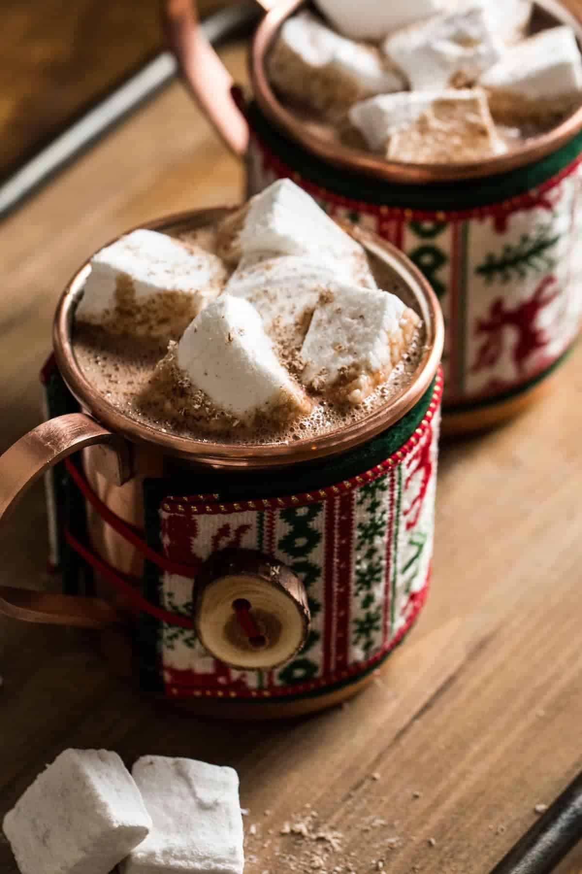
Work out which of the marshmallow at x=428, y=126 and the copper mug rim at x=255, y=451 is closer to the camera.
The copper mug rim
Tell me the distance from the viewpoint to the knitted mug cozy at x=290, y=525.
~0.454 m
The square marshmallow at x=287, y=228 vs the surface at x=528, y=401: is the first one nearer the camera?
Yes
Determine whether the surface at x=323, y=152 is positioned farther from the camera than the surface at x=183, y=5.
No
